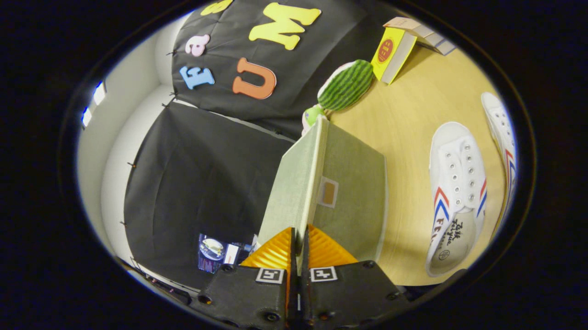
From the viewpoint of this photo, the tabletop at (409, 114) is 252 mm away.
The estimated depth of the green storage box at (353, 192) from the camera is 193 mm.
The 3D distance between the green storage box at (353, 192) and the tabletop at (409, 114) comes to 269 mm.
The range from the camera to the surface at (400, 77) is 284 mm.
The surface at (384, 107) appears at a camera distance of 349 mm.
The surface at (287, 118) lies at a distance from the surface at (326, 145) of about 864 mm.
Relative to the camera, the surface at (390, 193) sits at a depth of 247 mm.
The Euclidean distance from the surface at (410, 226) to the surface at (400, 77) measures 471 mm.
